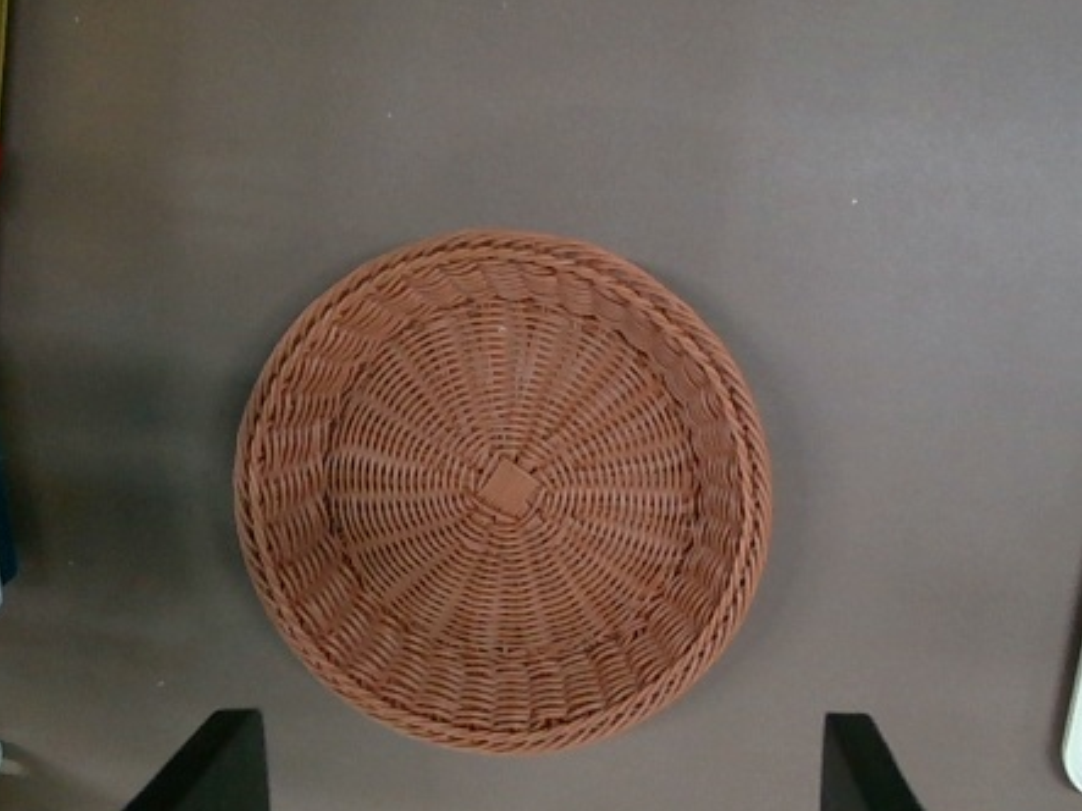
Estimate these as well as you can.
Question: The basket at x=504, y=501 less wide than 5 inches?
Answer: No

